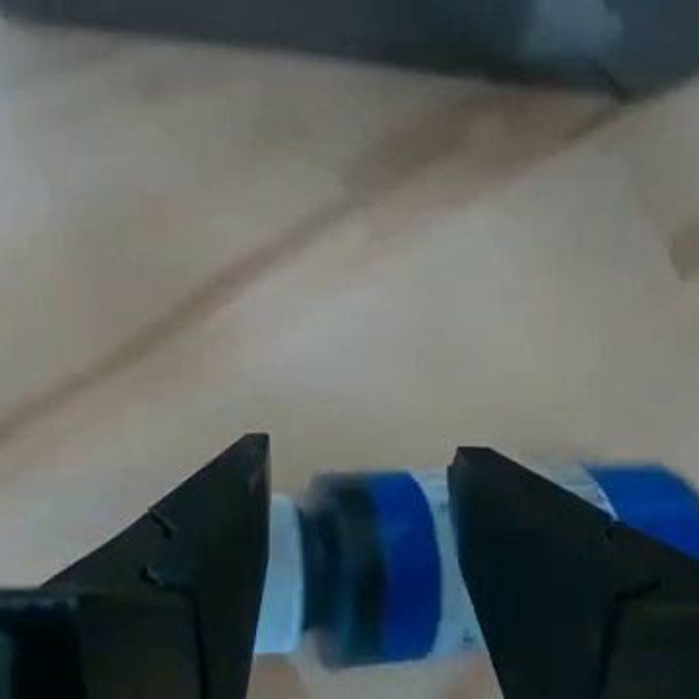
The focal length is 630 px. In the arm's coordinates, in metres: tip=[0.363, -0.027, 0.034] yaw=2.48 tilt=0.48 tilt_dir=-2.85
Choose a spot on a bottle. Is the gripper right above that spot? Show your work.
Bottle: at (375, 564)
Where the gripper would land: (322, 450)
Error right in the image ≈ 0.002 m
Error up in the image ≈ -0.017 m
Image right, in the arm's axes = (cos(yaw), sin(yaw)) = (cos(2.48), sin(2.48)) = (-0.789, 0.614)
Image up, in the arm's axes = (-sin(yaw), cos(yaw)) = (-0.614, -0.789)
Move = error right * image right + error up * image up = 0.002 * (-0.789, 0.614) + (-0.017) * (-0.614, -0.789) = (0.009, 0.015) m
Goal = tip + move = (0.363, -0.027) + (0.009, 0.015) = (0.372, -0.012) m
Distance to move = sqrt(0.009^2 + 0.015^2) = 0.017 m
Lined up (within 0.02 m)? 0.017 < 0.02, so yes
